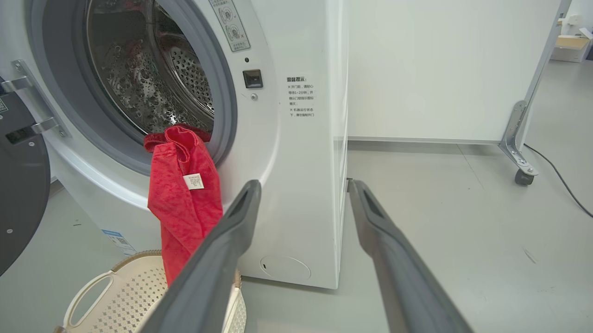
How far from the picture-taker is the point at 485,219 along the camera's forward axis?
58.5 centimetres

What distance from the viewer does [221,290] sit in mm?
64

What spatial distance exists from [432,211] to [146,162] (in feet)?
2.296

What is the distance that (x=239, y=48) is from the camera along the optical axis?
237mm

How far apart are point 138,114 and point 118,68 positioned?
0.337 ft

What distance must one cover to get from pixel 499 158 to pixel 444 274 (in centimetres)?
59.6

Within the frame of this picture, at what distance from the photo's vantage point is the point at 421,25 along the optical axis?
626 millimetres

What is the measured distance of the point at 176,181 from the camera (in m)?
0.334

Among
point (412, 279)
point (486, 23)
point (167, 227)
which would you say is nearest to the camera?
point (412, 279)

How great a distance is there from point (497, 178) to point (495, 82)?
0.300 meters

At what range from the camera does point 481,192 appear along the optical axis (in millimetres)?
667

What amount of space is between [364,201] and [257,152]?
0.774ft

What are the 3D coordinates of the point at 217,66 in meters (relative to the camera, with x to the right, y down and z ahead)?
(-0.087, -0.132, 0.251)

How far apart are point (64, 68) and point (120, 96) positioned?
122mm

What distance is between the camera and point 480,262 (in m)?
0.492

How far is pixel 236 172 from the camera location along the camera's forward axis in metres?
0.342

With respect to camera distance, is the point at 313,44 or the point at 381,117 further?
the point at 381,117

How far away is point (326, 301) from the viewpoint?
1.538ft

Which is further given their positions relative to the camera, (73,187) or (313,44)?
(73,187)

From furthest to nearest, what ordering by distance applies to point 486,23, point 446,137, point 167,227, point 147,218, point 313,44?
point 446,137 → point 486,23 → point 147,218 → point 167,227 → point 313,44

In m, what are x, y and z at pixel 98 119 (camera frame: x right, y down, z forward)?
(-0.341, -0.113, 0.382)

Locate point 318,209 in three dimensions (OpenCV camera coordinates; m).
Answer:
(0.034, 0.038, 0.333)

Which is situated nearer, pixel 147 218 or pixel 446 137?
pixel 147 218
